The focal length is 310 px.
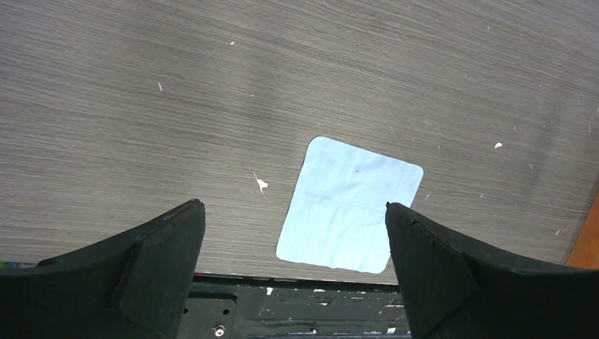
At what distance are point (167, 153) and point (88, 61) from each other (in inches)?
3.55

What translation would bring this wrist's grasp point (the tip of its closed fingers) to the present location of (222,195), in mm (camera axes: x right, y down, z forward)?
(-69, 5, 137)

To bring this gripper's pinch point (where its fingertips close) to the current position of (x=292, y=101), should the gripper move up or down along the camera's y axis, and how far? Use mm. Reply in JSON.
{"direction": "up", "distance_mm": 82}

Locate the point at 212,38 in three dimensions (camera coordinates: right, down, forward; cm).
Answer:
(-7.1, -11.0, 25.1)

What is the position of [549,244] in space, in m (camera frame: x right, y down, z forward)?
(0.351, 0.102, 0.424)

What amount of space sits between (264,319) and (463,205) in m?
0.267

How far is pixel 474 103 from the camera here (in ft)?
1.090

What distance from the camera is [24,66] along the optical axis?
0.223 metres

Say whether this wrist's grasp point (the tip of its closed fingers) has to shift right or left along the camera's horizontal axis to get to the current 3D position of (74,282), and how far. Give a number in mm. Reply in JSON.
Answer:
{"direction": "left", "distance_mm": 44}

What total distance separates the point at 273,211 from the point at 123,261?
0.225 metres

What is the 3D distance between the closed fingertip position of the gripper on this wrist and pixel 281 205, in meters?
0.157

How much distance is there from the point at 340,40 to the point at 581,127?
34.2cm

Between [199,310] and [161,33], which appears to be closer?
[161,33]

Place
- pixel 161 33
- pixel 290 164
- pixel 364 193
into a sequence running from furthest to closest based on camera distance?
pixel 364 193
pixel 290 164
pixel 161 33

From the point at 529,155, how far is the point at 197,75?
392mm

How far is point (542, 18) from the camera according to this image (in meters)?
0.326

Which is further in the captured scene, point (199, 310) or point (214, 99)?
point (199, 310)

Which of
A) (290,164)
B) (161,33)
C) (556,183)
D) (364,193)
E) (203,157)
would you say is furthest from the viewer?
(556,183)

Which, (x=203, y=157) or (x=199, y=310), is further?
(x=199, y=310)

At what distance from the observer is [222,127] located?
27.1 centimetres

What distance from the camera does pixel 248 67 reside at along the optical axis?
0.865 ft

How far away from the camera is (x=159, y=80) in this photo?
0.249 meters

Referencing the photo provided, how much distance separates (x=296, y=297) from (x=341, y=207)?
0.374 feet

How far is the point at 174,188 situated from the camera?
0.274m

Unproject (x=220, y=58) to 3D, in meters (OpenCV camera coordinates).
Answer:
(-0.066, -0.095, 0.256)

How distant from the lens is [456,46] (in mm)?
309

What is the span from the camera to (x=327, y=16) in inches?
10.60
